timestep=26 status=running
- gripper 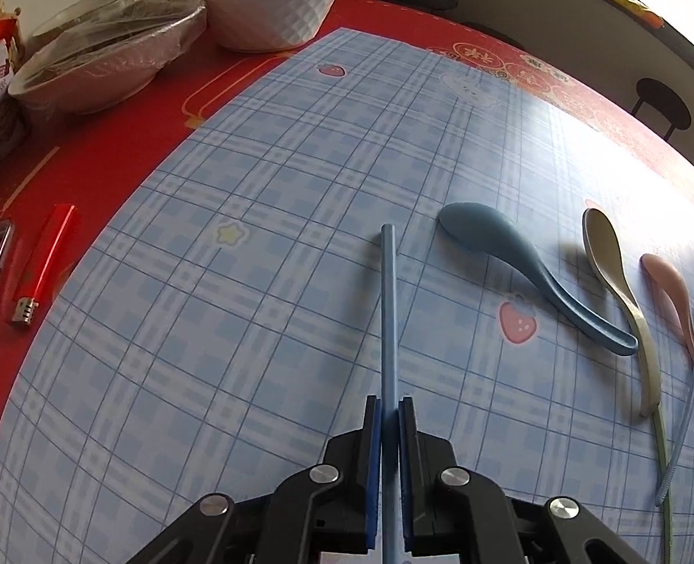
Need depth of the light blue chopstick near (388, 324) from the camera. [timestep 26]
14.4 cm.
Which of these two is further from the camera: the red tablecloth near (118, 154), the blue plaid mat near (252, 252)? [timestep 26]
The red tablecloth.
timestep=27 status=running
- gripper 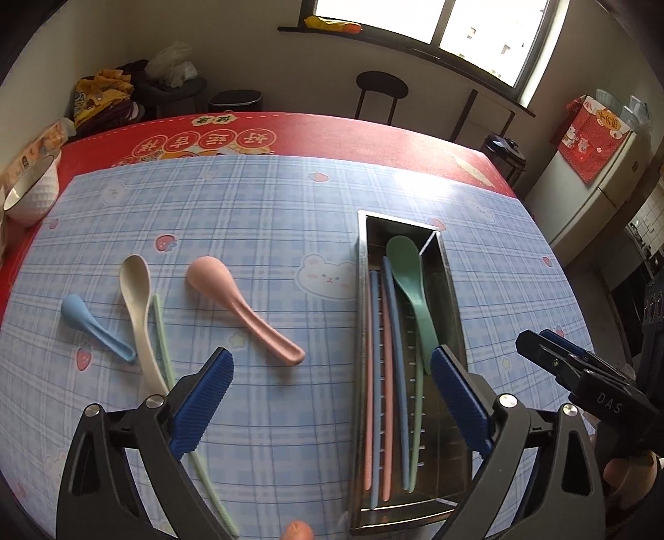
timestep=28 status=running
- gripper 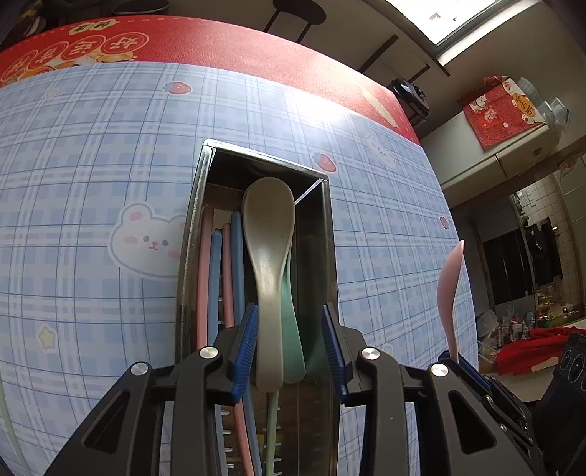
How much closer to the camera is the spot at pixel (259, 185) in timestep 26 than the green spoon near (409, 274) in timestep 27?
5.3 cm.
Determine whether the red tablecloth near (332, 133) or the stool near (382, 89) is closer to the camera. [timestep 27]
The red tablecloth.
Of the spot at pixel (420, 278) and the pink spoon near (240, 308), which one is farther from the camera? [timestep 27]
The spot at pixel (420, 278).
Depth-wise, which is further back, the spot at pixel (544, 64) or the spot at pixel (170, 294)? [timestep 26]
The spot at pixel (544, 64).
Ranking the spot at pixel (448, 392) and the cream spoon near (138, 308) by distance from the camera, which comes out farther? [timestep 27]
The cream spoon near (138, 308).
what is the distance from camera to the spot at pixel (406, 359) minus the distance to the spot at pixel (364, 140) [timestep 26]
-8.0 cm.
